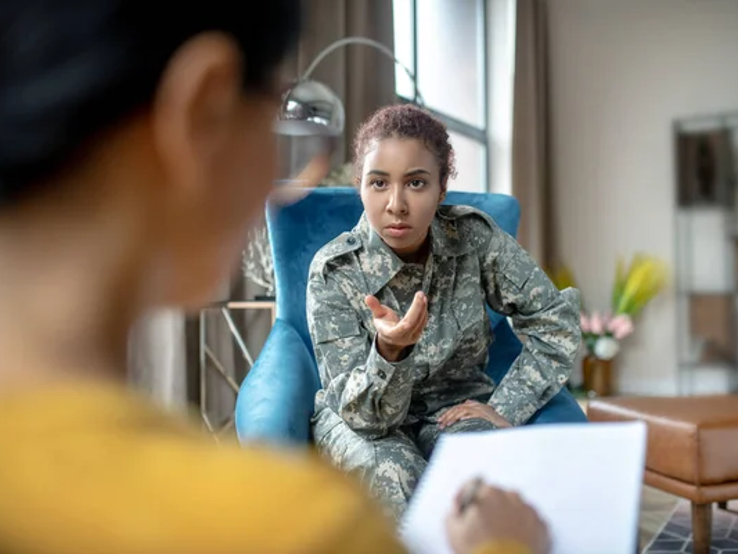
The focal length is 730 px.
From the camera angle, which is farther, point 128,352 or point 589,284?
point 589,284

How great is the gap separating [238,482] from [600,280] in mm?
4815

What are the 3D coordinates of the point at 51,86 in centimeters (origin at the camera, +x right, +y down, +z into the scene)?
(-12, -7, 28)

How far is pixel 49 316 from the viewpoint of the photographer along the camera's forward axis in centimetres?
29

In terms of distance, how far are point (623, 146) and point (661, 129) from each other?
25 cm

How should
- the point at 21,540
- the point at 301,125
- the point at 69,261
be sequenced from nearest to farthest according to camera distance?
the point at 21,540
the point at 69,261
the point at 301,125

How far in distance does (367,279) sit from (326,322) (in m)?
0.12

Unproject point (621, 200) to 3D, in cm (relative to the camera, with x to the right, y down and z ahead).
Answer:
(167, -51, 477)

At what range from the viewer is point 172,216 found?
0.32 metres

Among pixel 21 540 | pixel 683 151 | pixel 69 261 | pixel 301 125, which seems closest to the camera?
pixel 21 540

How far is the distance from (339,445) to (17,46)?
1.03m

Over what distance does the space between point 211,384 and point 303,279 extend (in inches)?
46.4

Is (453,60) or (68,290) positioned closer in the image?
(68,290)

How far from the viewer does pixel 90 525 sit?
0.24 m

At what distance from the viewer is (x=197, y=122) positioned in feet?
1.01

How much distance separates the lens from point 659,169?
4.66m

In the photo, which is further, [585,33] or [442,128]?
[585,33]

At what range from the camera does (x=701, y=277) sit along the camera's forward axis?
14.6ft

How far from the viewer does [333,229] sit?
170cm

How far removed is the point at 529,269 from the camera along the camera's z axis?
146cm

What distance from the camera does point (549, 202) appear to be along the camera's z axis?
488 centimetres

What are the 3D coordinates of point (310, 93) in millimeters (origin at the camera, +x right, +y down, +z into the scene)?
(-175, -554, 2202)

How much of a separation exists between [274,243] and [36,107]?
1426 millimetres
